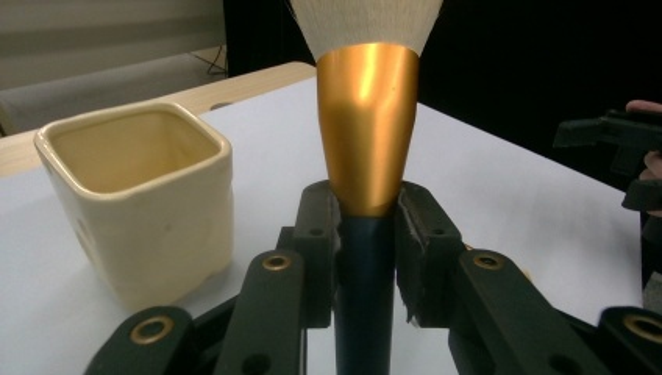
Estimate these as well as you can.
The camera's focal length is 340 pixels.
Suppose the picture is spun 180°: on which side of the cream square cup does the gold ferrule land, right or left?

left

Is the claim 'the cream square cup is nearer the camera than the gold ferrule' false?

yes

To centre the cream square cup in the photo, should the cream square cup be slid right or left, as seen from the camera?

right

